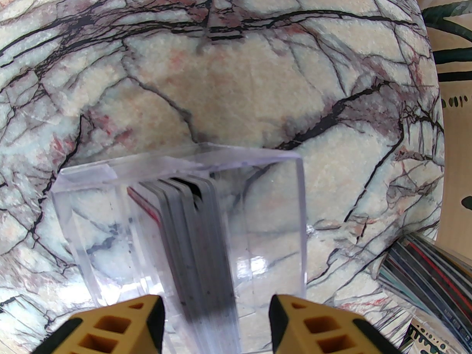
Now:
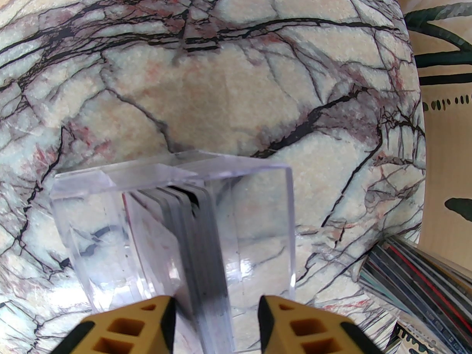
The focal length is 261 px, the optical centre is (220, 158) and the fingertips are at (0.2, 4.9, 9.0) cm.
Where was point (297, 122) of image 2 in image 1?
[322, 114]
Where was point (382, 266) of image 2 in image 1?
[401, 263]
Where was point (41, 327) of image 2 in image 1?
[52, 322]
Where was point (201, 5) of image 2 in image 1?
out of view
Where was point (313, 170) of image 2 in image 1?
[337, 163]
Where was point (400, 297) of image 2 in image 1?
[419, 294]
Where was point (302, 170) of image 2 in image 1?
[326, 162]
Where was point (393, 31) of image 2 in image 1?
[412, 25]
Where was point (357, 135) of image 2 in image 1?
[380, 129]
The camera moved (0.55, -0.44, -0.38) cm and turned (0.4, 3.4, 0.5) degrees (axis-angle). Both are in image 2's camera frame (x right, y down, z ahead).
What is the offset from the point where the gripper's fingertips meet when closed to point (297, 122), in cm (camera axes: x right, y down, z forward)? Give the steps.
In image 1: (322, 114)
Lens distortion: small
With the camera's turn undone = (322, 114) rotated by (-0.4, -3.4, -0.5) degrees = (304, 116)
Parallax in x = 304 - 297 = 7 px, too small to triangulate
Depth ≈ 16.3 cm
Right of the camera ≈ 5.1 cm
Down from the camera ≈ -2.3 cm
From the fingertips = (right, down, depth) - fingertips = (5.1, -2.3, 16.3) - (0.2, 4.9, 9.0) = (4.9, -7.2, 7.3) cm
Would the fingertips close on that exact spot? no
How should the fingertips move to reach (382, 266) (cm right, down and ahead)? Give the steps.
In image 1: (401, 263)
Lens distortion: small
With the camera's turn undone = (401, 263) rotated by (-0.4, -3.4, -0.5) degrees = (380, 260)
Parallax in y = 260 - 266 = -6 px, too small to triangulate
Depth ≈ 17.7 cm
Right of the camera ≈ 14.3 cm
Down from the camera ≈ 9.5 cm
From the fingertips = (right, down, depth) - fingertips = (14.3, 9.5, 17.7) - (0.2, 4.9, 9.0) = (14.1, 4.6, 8.7) cm
Would the fingertips close on that exact spot? no
